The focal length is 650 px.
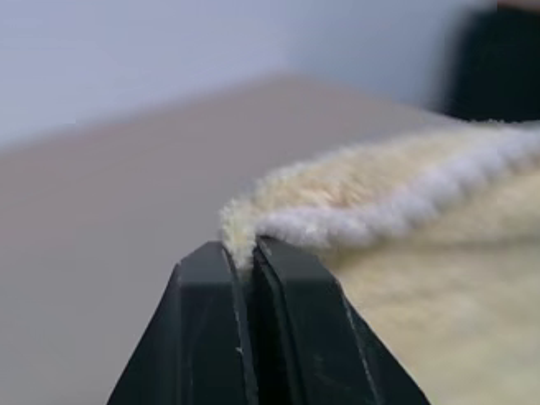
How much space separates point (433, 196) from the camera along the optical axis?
0.11 meters

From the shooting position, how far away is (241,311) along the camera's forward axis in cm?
7.5

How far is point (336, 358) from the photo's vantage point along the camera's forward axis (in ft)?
0.23

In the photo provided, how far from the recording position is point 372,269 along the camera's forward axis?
10.9cm

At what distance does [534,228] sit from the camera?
0.401 ft

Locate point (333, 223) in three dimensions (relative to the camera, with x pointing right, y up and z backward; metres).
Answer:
(0.009, -0.003, -0.100)

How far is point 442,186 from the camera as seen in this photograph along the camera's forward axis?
11.0 cm

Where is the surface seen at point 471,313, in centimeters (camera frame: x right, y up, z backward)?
(3.5, -2.0, -12.0)

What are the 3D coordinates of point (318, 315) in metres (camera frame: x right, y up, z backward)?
(0.005, -0.013, -0.074)

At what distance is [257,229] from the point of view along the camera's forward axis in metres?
0.10

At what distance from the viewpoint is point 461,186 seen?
111 millimetres

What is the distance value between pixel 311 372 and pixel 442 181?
0.173ft

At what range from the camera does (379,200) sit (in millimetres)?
106
